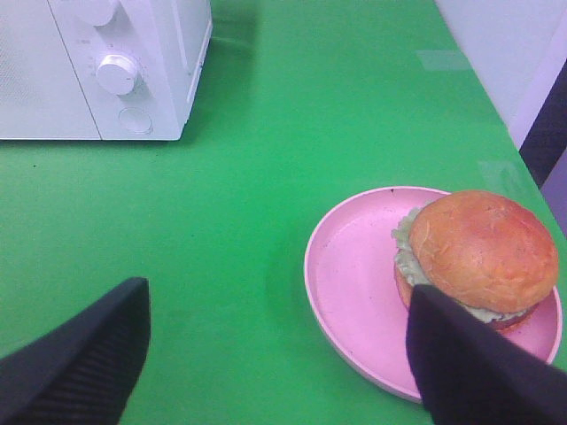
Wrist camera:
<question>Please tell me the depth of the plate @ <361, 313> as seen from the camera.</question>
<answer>0.385 meters</answer>
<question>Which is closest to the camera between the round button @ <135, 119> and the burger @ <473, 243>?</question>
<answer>The burger</answer>
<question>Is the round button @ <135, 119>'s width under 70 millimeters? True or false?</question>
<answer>True</answer>
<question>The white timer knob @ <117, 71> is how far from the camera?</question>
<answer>0.434 meters</answer>
